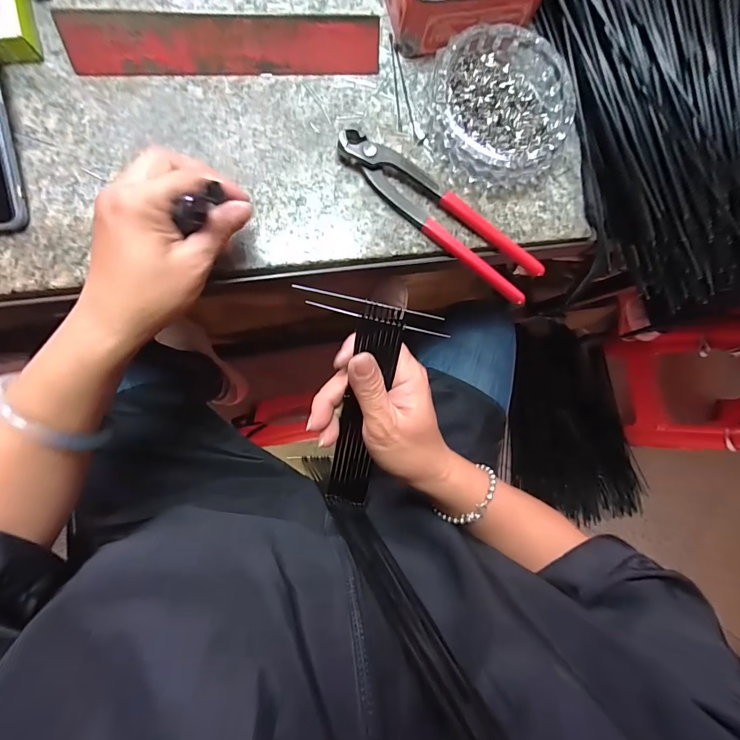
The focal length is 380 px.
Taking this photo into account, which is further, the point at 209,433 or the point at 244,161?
the point at 209,433

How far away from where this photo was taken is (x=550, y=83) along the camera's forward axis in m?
0.323

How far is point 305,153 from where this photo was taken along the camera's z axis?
12.09 inches

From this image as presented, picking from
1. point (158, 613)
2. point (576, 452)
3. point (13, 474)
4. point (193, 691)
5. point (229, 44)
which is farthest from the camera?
point (576, 452)

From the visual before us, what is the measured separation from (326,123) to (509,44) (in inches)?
6.66

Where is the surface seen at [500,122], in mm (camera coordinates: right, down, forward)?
(110, -208, 318)

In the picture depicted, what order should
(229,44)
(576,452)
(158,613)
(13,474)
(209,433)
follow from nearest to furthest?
(158,613), (13,474), (229,44), (209,433), (576,452)

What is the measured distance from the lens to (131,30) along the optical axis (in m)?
0.273

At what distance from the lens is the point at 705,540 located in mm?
1469

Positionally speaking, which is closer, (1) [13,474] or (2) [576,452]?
(1) [13,474]

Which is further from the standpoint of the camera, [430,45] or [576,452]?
[576,452]

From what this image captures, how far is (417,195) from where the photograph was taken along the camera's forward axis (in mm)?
320

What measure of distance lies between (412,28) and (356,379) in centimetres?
28.7

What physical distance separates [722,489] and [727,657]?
1632 millimetres

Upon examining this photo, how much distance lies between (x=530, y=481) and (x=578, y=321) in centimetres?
53.3

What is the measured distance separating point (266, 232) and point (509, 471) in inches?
42.38

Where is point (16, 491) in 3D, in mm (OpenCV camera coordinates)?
(-203, 70, 217)

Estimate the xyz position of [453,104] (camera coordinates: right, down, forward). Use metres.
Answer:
(0.068, -0.218, 0.309)

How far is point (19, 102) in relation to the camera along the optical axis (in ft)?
0.908

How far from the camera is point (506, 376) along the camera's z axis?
19.17 inches

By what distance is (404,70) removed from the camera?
1.059ft

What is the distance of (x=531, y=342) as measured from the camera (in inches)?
45.75

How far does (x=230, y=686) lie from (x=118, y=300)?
20.1cm
